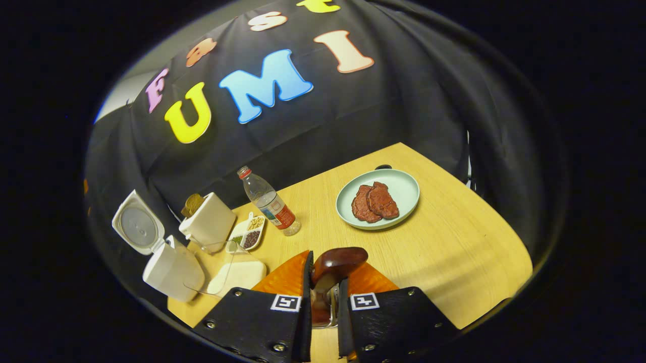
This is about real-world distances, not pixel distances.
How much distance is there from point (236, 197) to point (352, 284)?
844 mm

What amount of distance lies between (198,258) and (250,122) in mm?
689

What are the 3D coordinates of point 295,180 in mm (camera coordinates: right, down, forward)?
(-136, -20, 757)

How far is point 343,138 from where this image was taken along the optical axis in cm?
67.7

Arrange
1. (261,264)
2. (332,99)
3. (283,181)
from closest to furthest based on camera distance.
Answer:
(261,264), (332,99), (283,181)

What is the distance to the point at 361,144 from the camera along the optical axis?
693 millimetres

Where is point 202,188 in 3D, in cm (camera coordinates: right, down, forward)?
(-68.8, 2.4, 72.5)

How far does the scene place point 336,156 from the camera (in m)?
0.713

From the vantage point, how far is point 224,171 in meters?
0.706

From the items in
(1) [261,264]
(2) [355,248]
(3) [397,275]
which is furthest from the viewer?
(1) [261,264]

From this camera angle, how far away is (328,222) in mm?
407

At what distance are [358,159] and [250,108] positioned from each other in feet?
1.742

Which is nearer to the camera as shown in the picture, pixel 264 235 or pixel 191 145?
pixel 264 235

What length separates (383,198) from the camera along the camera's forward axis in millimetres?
364

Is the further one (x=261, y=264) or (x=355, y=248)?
(x=261, y=264)

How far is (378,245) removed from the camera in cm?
28.8

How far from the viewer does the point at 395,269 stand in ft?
0.746

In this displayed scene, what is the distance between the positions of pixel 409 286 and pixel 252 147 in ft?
2.504

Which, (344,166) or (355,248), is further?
(344,166)

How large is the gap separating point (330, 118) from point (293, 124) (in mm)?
157

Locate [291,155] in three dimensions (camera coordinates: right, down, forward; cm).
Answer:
(-14.6, -14.7, 69.8)

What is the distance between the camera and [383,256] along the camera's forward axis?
262 millimetres

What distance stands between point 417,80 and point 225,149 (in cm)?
97.0
